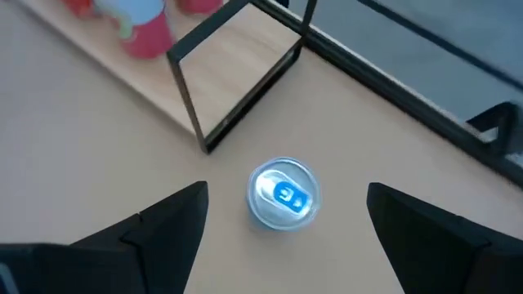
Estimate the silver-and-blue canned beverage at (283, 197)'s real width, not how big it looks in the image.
I'd estimate 5 centimeters.
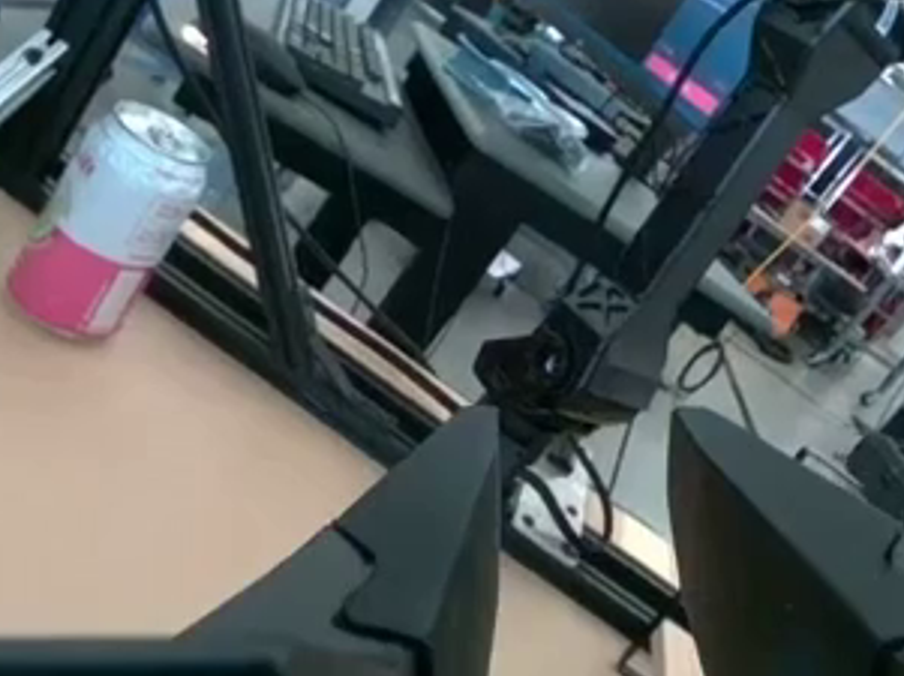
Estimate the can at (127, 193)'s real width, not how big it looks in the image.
I'd estimate 6 centimeters.
